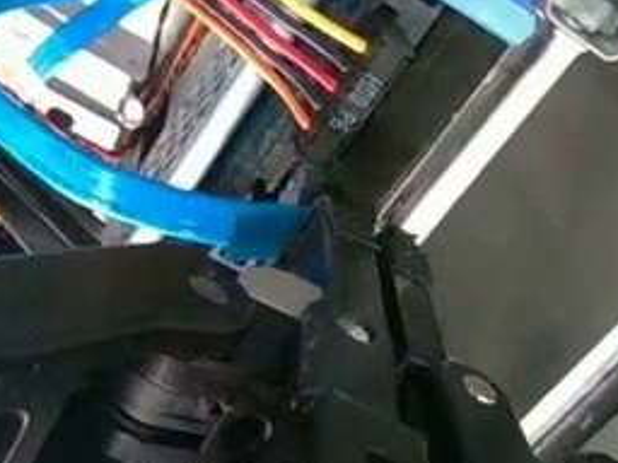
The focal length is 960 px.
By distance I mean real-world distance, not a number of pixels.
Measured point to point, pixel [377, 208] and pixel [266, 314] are 6 centimetres apart.
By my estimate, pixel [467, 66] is 16 centimetres from the camera.
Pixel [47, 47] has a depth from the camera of 24 centimetres.
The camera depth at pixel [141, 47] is 31 centimetres.
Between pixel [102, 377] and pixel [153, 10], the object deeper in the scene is pixel [153, 10].
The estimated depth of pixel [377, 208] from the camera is 17 centimetres.
